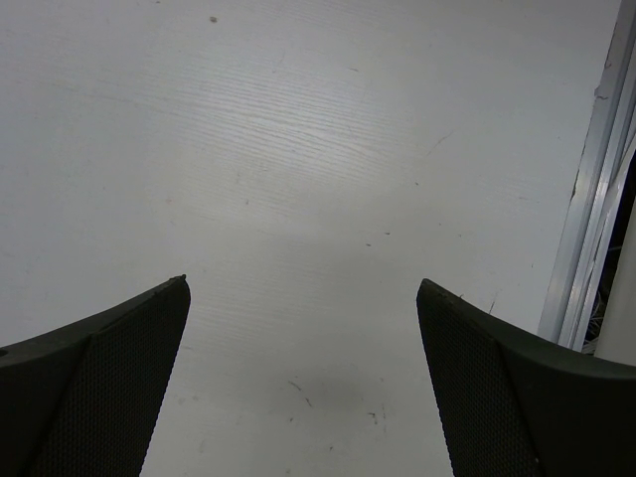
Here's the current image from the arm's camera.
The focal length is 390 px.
Query: What distance separates pixel <223, 358> from the camera?
Result: Around 39.3 centimetres.
Query: What distance separates pixel <252, 63> from the camera?
Result: Around 37.7 centimetres.
Query: What distance separates pixel <525, 367> from the camera?
Result: Around 7.3 centimetres.
